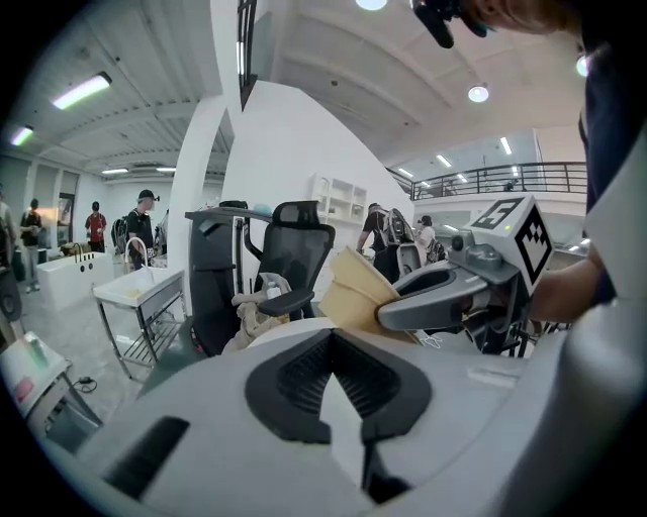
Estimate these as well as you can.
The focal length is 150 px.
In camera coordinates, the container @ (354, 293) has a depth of 0.16 metres.
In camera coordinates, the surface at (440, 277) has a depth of 0.16 metres.
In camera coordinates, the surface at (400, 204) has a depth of 3.23 metres.
